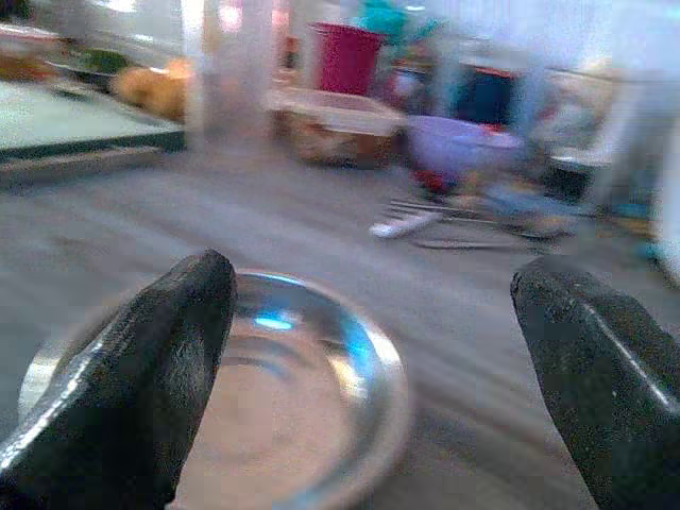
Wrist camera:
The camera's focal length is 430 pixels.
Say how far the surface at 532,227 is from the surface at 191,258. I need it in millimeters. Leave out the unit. 406
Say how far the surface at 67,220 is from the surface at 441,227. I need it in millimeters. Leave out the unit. 309
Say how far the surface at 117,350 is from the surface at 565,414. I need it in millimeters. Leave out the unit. 76
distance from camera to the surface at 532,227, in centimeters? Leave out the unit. 43.1
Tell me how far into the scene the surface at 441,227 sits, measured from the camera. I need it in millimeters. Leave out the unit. 408
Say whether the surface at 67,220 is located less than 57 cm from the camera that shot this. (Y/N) Y
